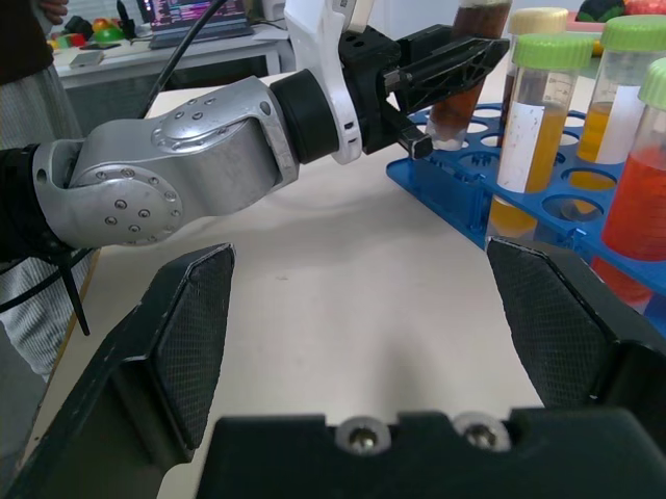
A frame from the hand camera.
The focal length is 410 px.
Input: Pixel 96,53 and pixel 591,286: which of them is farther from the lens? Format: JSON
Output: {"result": "pixel 96,53"}
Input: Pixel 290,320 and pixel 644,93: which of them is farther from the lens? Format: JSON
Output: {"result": "pixel 290,320"}
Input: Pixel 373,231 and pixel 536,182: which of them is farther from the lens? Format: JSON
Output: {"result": "pixel 373,231"}
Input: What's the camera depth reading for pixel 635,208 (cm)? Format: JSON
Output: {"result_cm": 16.0}
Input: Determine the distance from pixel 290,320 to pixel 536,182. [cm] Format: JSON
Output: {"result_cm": 14.9}
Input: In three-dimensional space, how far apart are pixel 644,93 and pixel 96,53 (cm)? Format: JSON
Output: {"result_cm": 140.9}
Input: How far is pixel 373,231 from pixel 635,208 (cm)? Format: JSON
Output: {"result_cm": 15.2}
